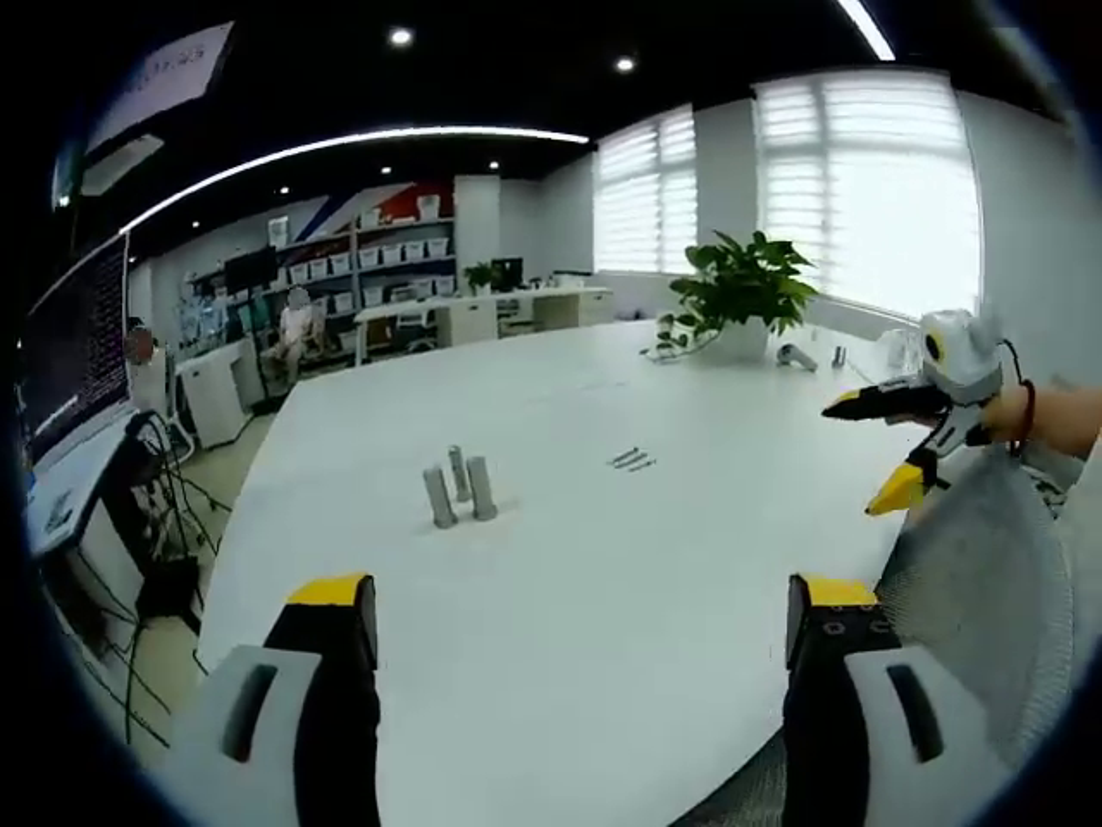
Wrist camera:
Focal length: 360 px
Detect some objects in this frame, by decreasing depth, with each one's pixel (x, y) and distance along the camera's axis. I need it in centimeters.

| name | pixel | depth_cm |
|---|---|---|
| white storage bin | [445, 285] | 478.2 |
| white storage bin | [436, 247] | 451.8 |
| white storage bin | [414, 250] | 437.3 |
| white storage bin | [429, 205] | 427.2 |
| white storage bin | [369, 257] | 406.7 |
| white storage bin | [340, 262] | 389.5 |
| green potted plant | [481, 278] | 329.7 |
| white window blind | [644, 185] | 322.7 |
| white desk | [462, 319] | 289.9 |
| green potted plant | [737, 295] | 82.3 |
| gray metal cylinder | [484, 509] | 34.9 |
| white desk | [606, 648] | 21.7 |

